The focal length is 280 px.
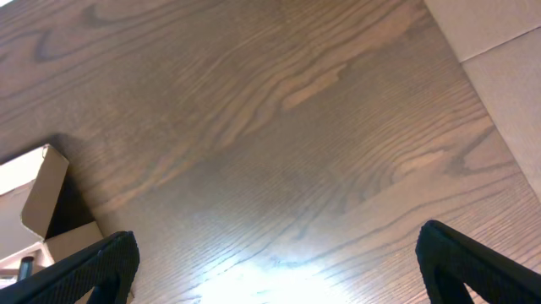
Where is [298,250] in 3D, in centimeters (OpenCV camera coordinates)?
(4.7, 15.2, 41.8)

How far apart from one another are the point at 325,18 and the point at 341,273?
1.285ft

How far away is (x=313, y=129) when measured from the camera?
417mm

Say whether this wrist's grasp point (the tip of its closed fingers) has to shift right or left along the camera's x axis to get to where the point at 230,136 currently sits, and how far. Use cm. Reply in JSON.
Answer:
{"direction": "left", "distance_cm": 5.7}

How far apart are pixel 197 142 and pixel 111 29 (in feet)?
0.70

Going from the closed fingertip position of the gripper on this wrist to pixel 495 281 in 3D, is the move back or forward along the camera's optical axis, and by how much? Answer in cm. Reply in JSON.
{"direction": "back", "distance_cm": 3.2}

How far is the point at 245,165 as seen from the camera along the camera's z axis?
1.363 feet

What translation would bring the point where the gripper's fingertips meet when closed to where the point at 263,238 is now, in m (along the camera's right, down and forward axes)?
(-0.007, 0.098, 0.322)

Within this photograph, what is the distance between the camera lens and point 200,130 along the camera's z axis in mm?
414

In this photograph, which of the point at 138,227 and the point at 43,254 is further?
the point at 138,227

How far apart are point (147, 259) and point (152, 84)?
0.27 m

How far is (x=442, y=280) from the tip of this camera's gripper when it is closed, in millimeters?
55

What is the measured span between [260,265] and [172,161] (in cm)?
20.7

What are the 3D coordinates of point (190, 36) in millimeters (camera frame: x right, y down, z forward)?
(-117, -173, 412)

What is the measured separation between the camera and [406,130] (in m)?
0.42

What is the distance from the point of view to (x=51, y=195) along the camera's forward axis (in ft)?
1.17

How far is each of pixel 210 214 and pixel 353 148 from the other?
0.789ft

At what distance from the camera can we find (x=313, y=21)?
416 millimetres

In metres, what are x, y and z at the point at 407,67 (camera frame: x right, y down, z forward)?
(0.215, -0.128, 0.419)

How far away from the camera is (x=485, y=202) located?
1.390ft

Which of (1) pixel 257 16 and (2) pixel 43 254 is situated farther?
(1) pixel 257 16

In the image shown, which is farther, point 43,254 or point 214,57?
point 214,57

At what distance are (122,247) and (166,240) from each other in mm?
360

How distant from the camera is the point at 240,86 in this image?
415 millimetres

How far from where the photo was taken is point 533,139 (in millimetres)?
425
